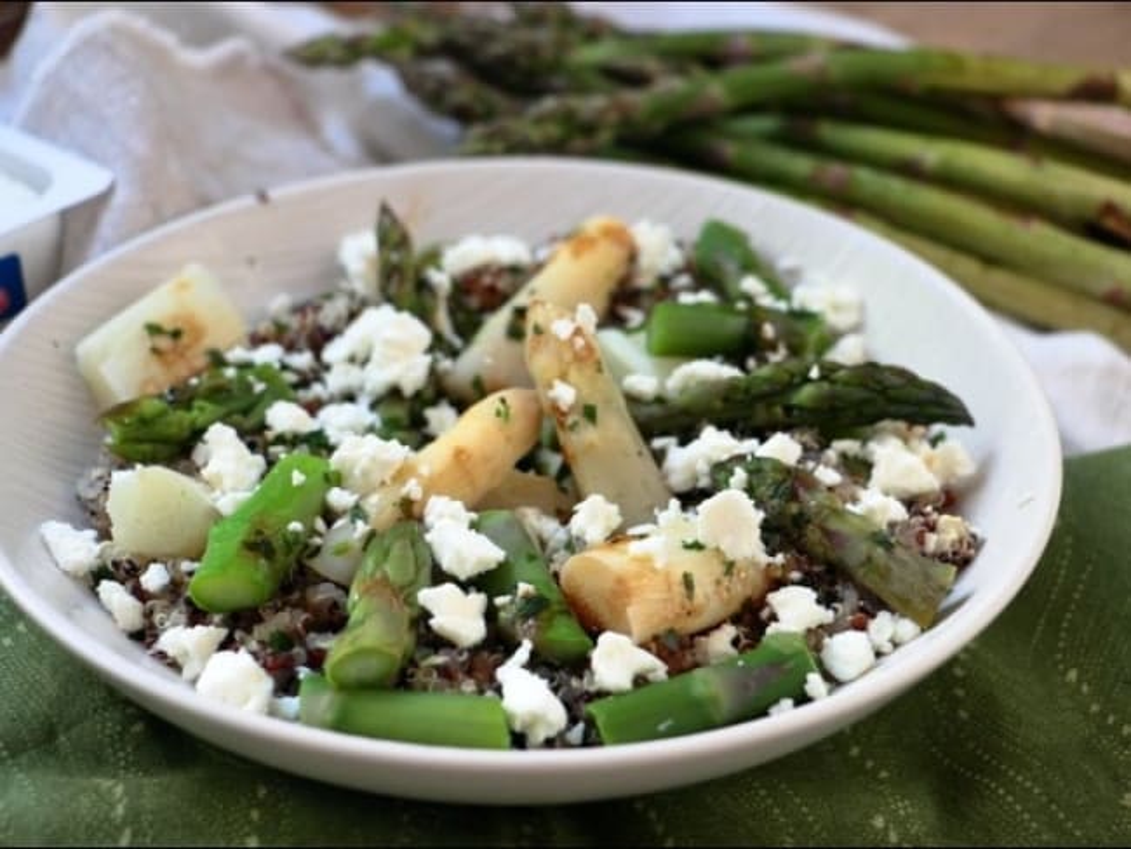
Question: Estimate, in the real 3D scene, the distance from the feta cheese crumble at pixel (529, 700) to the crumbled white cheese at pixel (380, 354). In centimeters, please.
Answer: 10.7 cm

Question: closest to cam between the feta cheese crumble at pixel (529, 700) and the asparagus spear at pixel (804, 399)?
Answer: The feta cheese crumble

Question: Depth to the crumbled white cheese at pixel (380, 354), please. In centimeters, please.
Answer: 45.5 cm

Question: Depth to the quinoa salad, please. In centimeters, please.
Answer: 43.1 cm

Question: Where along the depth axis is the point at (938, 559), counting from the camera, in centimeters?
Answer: 41.8 cm

